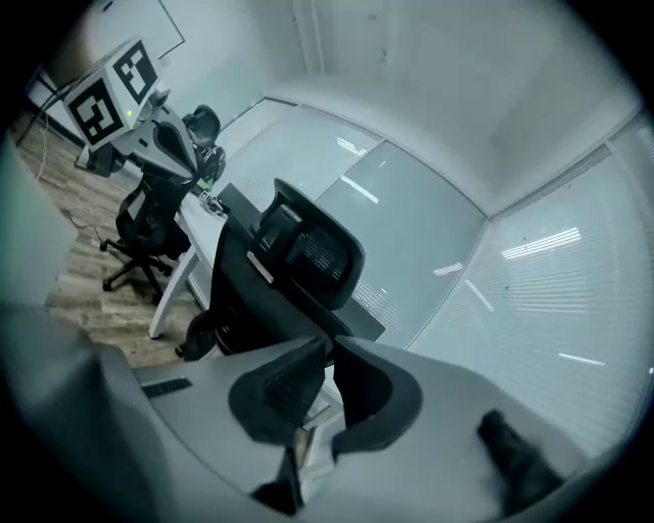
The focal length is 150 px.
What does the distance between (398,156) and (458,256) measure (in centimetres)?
106.8

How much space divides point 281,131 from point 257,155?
17.55 inches

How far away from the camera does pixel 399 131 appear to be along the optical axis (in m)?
1.31

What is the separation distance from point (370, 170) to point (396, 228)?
599mm

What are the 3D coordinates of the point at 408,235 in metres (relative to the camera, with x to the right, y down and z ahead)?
(0.609, -0.196, 1.110)

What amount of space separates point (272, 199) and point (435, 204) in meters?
1.44

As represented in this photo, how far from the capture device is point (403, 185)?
1.20 m

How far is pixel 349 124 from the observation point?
1395 millimetres

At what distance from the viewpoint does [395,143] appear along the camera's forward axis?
1.28m

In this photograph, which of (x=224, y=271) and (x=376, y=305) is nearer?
(x=224, y=271)

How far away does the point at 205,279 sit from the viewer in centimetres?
126.2

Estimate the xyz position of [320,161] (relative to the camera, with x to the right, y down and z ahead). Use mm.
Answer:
(-86, -941, 1322)

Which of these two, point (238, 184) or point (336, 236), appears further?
point (238, 184)

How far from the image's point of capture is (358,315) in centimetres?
98.7

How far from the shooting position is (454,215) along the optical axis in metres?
1.10

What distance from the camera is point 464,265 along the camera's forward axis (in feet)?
3.32

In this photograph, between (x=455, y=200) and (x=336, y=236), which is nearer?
(x=336, y=236)

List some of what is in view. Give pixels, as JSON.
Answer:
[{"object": "chair", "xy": [296, 255]}]
